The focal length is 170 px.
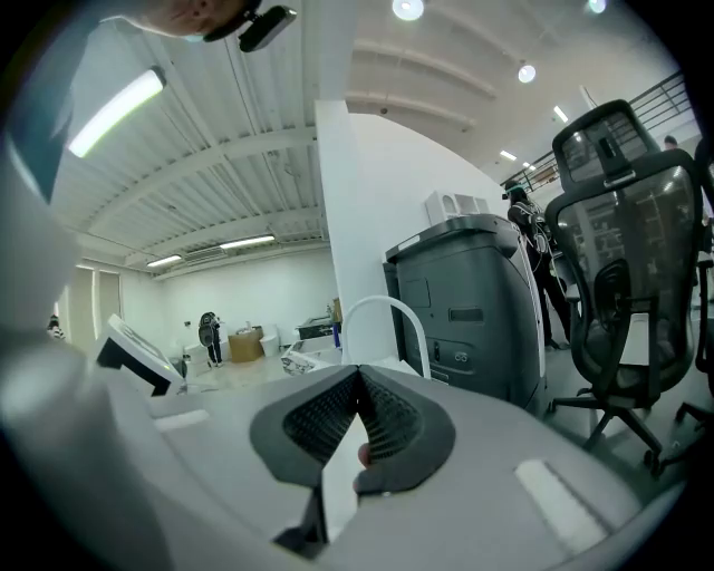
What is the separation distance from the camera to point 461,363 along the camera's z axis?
1.705 ft

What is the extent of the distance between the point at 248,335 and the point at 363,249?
3.77 meters

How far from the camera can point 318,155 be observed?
5.050ft

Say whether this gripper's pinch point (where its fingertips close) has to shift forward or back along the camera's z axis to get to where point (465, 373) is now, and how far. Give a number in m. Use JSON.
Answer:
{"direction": "forward", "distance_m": 0.396}

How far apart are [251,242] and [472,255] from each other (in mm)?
3676

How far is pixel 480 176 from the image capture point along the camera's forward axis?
2.26 metres

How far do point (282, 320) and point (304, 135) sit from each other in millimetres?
3851

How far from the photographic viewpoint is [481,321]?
0.46 m

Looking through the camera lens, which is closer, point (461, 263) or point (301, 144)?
point (461, 263)

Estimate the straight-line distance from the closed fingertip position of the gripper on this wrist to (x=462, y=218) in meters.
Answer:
0.55

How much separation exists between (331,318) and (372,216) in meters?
1.70

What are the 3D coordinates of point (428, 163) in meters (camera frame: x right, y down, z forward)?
(1.011, -1.739, 2.032)

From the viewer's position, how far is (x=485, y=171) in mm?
3999

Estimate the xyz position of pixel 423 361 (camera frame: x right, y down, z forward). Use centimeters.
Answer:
(13.9, 17.1, 33.2)

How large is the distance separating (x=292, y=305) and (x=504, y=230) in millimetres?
4248

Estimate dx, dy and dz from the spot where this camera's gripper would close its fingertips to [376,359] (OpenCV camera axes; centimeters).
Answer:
(9.3, 32.8, 68.6)

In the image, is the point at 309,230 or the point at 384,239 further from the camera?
the point at 309,230

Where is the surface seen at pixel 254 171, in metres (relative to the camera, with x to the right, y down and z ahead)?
(-1.347, -1.451, 1.732)

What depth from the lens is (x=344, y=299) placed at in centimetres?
79.6

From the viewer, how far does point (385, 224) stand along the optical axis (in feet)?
5.83

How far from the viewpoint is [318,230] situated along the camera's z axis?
3.90 m

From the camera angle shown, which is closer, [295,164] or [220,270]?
[295,164]

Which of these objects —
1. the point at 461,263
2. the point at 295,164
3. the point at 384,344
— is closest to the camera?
the point at 461,263

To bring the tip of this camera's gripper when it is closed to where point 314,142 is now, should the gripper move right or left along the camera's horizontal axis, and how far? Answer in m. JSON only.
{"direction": "left", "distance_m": 0.439}

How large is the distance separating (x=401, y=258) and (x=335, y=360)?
0.77m

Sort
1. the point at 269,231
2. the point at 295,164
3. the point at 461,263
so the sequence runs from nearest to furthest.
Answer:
the point at 461,263 → the point at 295,164 → the point at 269,231

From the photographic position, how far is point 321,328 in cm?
185.4
